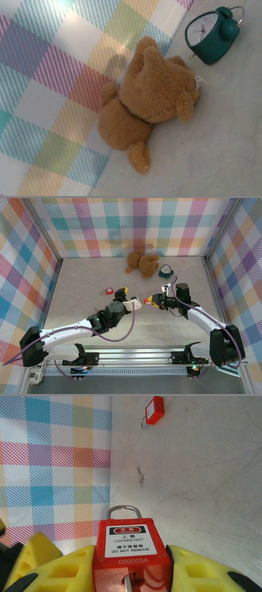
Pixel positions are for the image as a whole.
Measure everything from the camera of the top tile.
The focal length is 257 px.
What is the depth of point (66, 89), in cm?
58.7
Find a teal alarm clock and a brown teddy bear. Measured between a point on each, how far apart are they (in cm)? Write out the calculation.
Teal alarm clock: pixel (214, 34), depth ≈ 44.4 cm
Brown teddy bear: pixel (150, 101), depth ≈ 45.0 cm
Difference in the image plane ≈ 16.0 cm
Depth difference = 45.0 - 44.4 = 0.6 cm
Total distance = √(difference in the image plane² + depth difference²) = √(16.0² + 0.6²) = 16.0 cm
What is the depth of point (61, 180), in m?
0.621
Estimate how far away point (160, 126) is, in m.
0.532
